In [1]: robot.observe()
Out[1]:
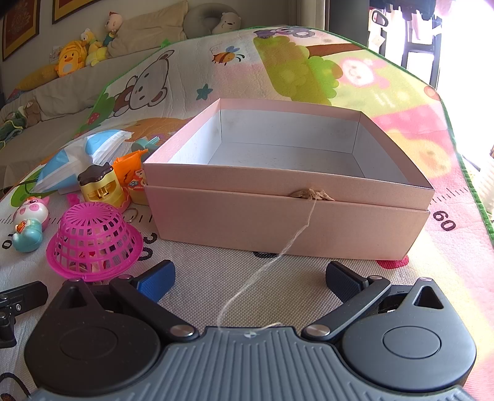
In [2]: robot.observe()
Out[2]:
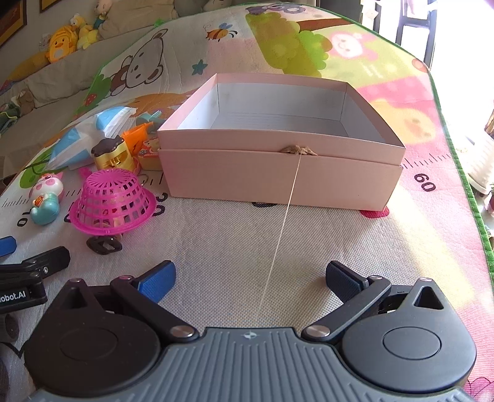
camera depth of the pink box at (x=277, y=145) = 0.160 m
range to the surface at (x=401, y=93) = 0.317 m
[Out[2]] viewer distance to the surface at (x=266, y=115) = 0.327 m
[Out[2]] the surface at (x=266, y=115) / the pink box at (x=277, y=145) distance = 0.193 m
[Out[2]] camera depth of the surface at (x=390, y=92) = 0.326 m
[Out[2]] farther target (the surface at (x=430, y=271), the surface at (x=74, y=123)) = the surface at (x=74, y=123)
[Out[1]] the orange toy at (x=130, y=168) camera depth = 0.218 m
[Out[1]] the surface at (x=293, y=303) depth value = 0.135 m
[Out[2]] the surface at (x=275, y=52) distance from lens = 0.409 m
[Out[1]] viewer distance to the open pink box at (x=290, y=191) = 0.133 m
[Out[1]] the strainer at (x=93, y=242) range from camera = 0.123 m
